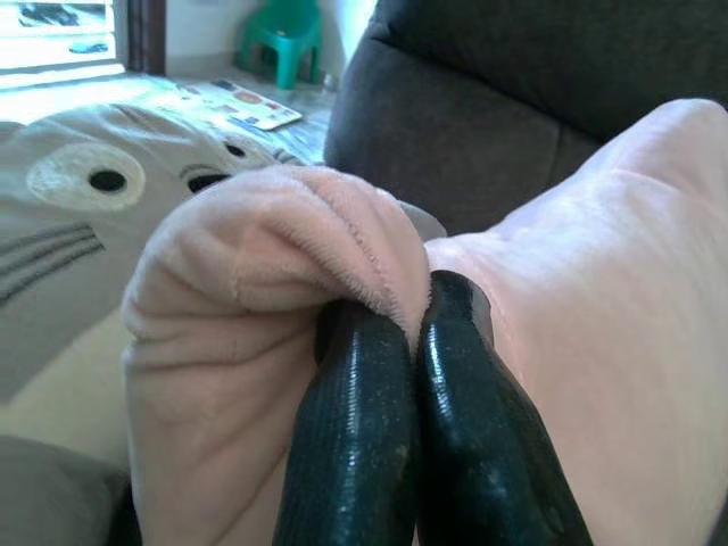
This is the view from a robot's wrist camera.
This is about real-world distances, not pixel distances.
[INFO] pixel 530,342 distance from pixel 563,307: 24 mm
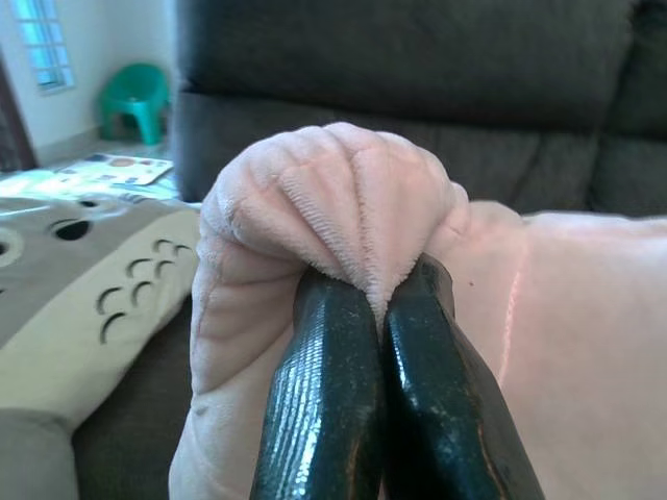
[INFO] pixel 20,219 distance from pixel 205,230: 380 mm
